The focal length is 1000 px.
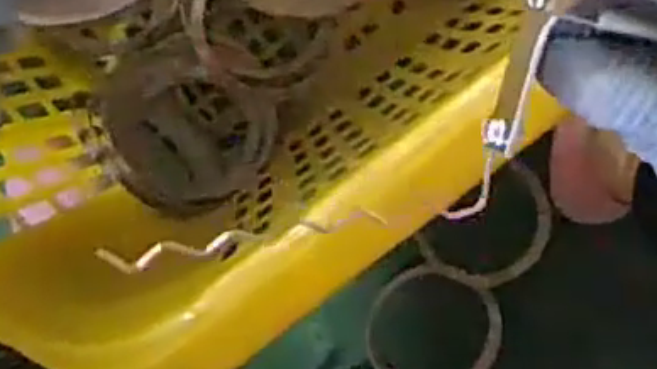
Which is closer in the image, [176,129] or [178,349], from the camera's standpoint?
[178,349]

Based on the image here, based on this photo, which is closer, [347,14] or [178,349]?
[178,349]

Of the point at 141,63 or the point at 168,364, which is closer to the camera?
the point at 168,364

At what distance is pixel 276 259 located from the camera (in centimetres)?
42.3

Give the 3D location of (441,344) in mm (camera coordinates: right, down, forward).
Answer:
(95, 136, 837)

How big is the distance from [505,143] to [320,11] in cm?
55.3

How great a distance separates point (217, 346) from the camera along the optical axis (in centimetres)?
41.7

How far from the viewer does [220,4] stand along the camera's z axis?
0.76 meters

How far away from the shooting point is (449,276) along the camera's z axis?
83.3cm

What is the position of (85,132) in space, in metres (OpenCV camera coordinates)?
(-0.168, -0.035, 0.714)

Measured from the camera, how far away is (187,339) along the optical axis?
412 millimetres

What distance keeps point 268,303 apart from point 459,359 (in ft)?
1.46

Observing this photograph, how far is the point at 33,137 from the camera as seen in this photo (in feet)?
2.15

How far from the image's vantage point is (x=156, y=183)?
0.81 metres

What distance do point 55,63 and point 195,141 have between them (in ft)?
0.39

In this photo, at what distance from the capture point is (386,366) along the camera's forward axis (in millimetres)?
834

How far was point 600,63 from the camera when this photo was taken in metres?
0.25

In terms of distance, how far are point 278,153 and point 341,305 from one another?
0.14 meters

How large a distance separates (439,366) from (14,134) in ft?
1.29

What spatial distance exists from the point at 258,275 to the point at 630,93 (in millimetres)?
211

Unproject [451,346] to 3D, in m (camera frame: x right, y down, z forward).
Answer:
(0.104, 0.137, 0.836)
